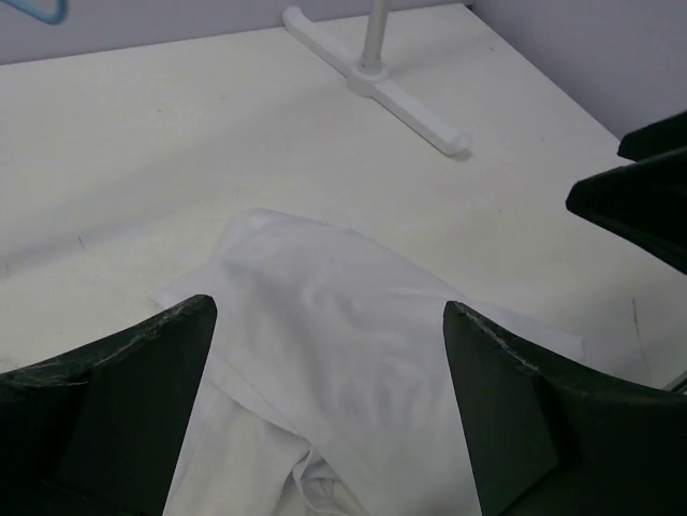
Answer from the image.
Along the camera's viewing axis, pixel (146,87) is 55 centimeters out.
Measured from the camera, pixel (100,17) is 55 centimeters away.
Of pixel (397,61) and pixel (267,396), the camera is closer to pixel (267,396).
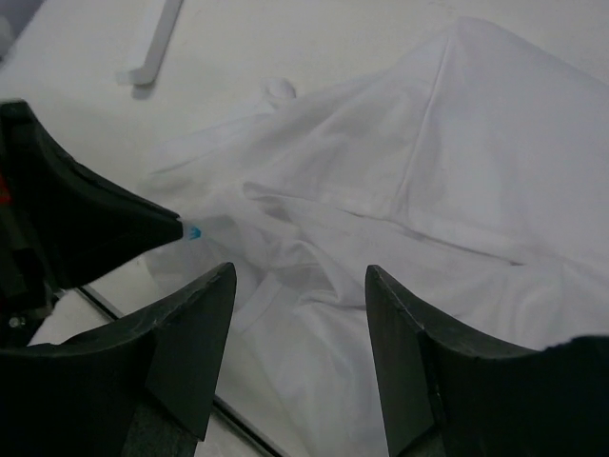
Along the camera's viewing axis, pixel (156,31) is 41 centimeters out.
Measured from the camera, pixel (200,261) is 33 centimeters away.
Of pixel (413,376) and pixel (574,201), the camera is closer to pixel (413,376).
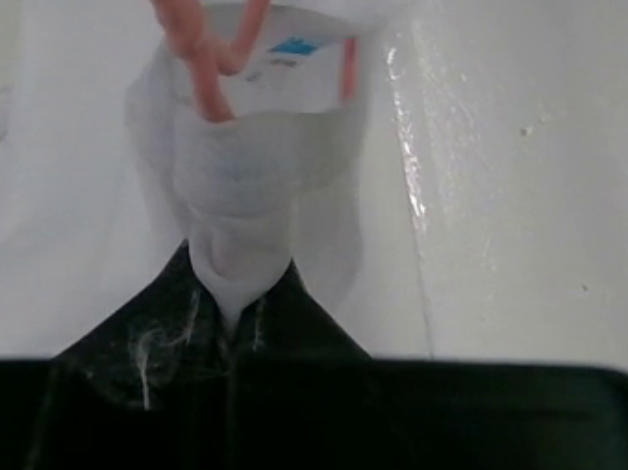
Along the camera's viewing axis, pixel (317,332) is 9 centimeters out.
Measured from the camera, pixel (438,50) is 41 centimeters away.
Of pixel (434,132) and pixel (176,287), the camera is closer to pixel (176,287).
